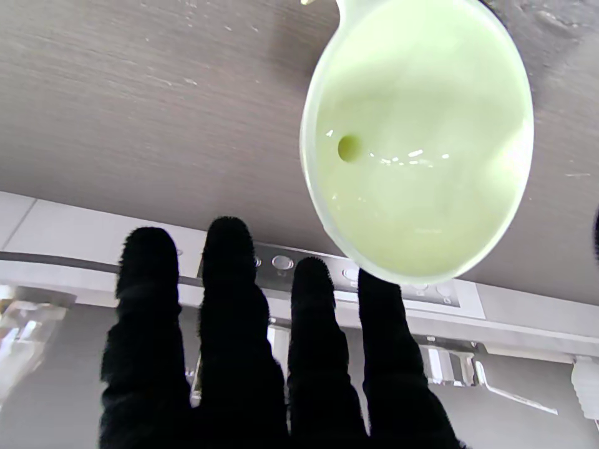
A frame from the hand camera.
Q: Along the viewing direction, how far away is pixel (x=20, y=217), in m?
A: 0.379 m
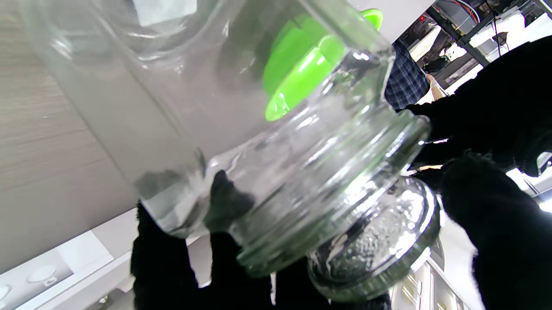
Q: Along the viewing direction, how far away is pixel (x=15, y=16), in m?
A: 0.098 m
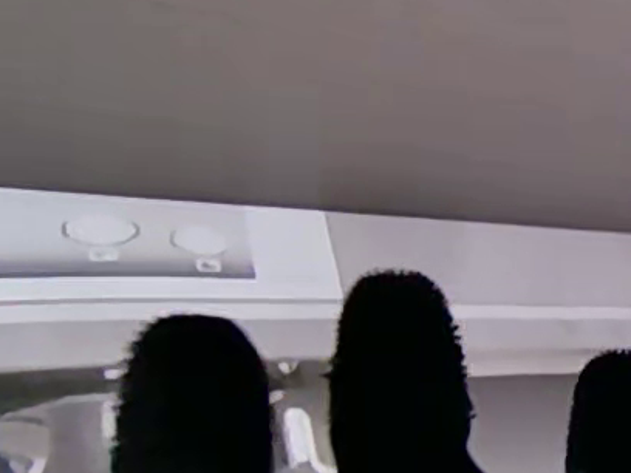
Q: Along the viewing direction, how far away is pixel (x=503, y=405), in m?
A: 0.436 m
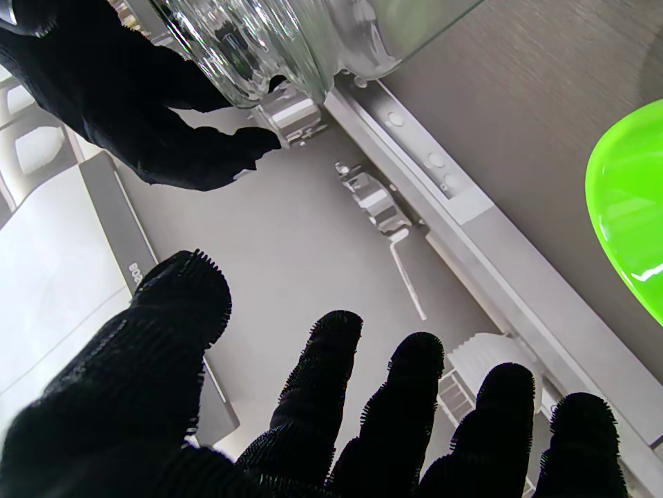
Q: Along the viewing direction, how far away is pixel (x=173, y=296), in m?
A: 0.073 m
